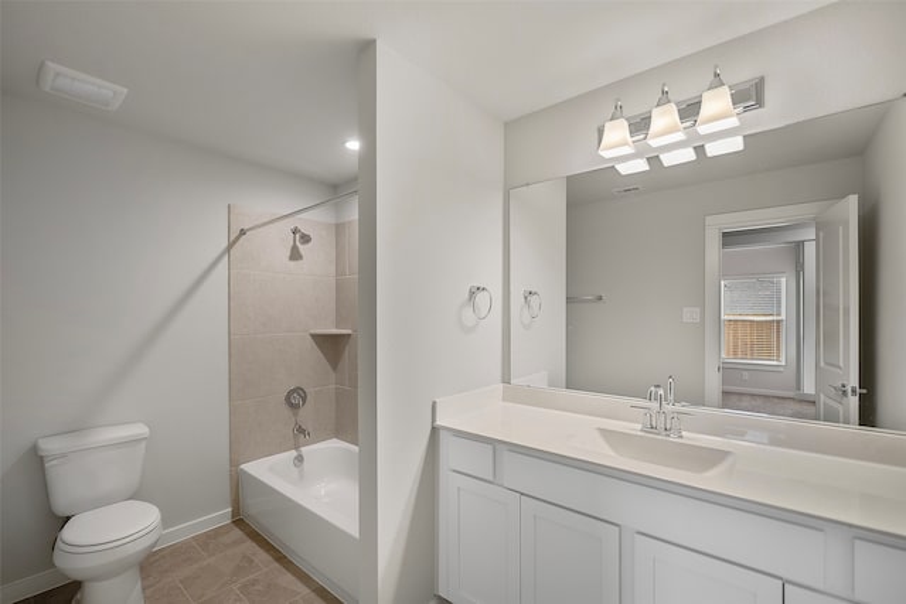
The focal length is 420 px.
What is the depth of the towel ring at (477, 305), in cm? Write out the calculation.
Endpoints: (481, 285), (481, 320)
Real span ~ 18.3 cm
Apparent span = 320 - 285 = 35 px
Distance from the camera = focal length * real span / apparent span = 420 * 18.3 / 35 = 219.6 cm
